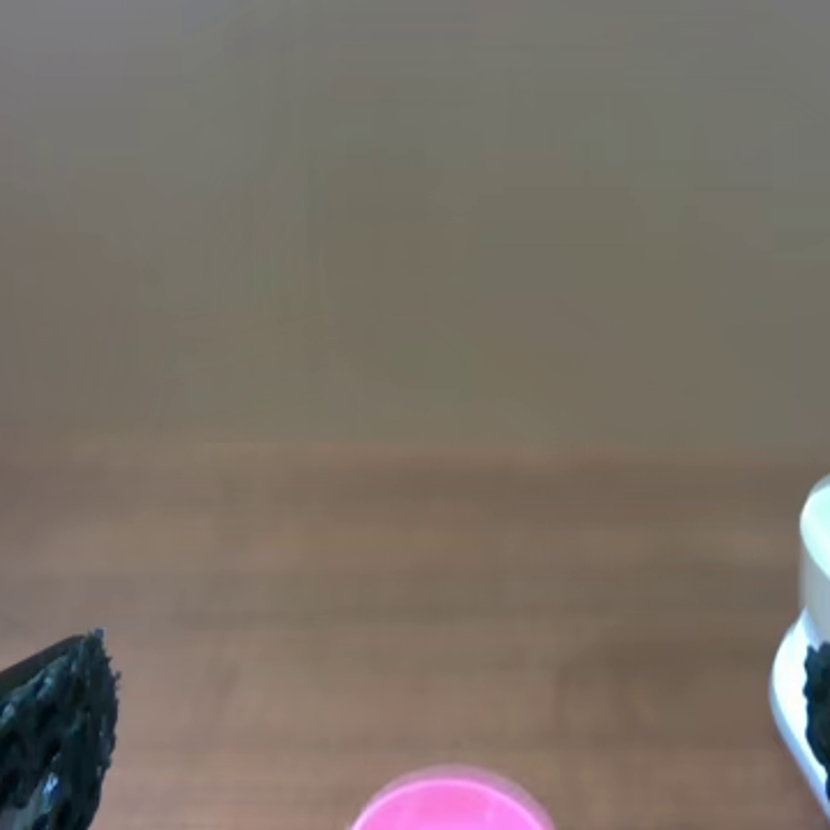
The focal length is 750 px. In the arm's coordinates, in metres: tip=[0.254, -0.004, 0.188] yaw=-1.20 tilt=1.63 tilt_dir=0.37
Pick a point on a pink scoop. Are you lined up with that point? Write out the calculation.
Pink scoop: at (448, 796)
Spot straight below the gripper: below the picture
Gap right in the picture ≈ -0.002 m
Gap up in the picture ≈ 0.134 m
Picture right, in the arm's axes = (cos(yaw), sin(yaw)) = (cos(-1.20), sin(-1.20)) = (0.362, -0.932)
Picture up, in the arm's axes = (-sin(yaw), cos(yaw)) = (0.932, 0.362)
Move = gap right × picture right + gap up × picture up = -0.002 × (0.362, -0.932) + 0.134 × (0.932, 0.362) = (0.124, 0.050) m
Goal = tip + move = (0.254, -0.004) + (0.124, 0.050) = (0.378, 0.046) m
Distance to move = √(0.124² + 0.050²) = 0.134 m
Lined up (within 0.02 m)? 0.134 ≥ 0.02, so no
